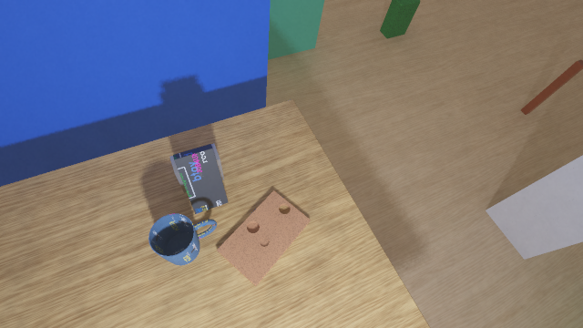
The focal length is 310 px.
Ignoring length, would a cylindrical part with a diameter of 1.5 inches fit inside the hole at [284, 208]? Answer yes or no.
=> no
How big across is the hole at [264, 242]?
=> 0.7 inches
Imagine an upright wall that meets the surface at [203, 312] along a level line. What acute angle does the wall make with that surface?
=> 90°
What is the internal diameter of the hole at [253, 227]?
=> 1.0 inches
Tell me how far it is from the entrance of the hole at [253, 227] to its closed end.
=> 0.4 inches
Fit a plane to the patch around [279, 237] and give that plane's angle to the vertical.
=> 90°
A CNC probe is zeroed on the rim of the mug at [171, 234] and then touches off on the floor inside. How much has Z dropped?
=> 3.6 inches
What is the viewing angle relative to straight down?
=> 30°
